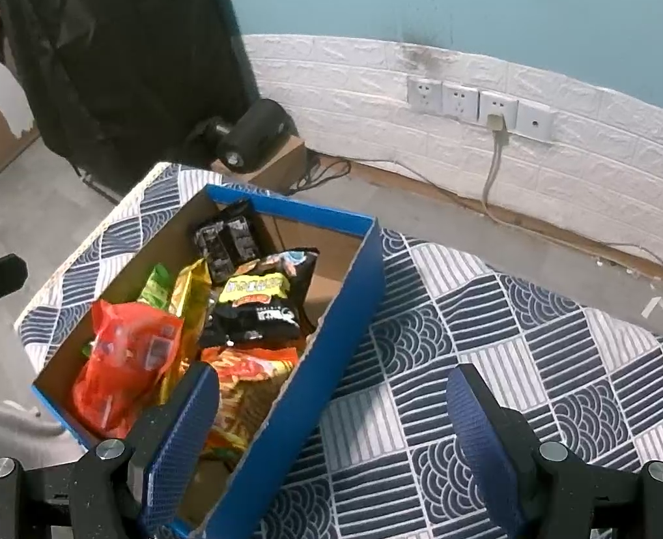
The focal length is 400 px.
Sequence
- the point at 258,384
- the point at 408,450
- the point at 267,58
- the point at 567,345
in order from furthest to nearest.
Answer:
the point at 267,58 → the point at 567,345 → the point at 408,450 → the point at 258,384

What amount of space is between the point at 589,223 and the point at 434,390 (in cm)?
71.1

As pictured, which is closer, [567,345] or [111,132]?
[567,345]

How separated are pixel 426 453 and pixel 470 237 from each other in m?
0.71

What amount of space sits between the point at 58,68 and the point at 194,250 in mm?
627

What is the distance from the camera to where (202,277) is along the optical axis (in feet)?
1.23

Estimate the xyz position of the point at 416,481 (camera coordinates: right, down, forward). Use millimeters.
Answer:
(71, 178, 300)

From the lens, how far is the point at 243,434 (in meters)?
0.25

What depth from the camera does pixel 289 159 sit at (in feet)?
3.67

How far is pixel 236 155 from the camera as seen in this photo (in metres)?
1.02

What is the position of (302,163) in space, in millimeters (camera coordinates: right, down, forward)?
(-86, -313, 1165)

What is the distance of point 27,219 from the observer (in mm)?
1426

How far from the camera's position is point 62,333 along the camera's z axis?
48.4cm

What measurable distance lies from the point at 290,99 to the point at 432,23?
0.51 m

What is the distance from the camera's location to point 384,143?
100.8 cm

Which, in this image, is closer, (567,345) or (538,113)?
(567,345)

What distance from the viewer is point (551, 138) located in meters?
0.71

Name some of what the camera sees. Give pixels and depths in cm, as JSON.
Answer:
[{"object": "yellow label", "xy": [255, 287], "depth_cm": 32.7}, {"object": "orange striped bag", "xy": [246, 388], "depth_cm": 26.4}, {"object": "carton", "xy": [276, 165], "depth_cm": 109.3}, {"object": "red bag", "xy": [127, 362], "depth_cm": 31.4}]
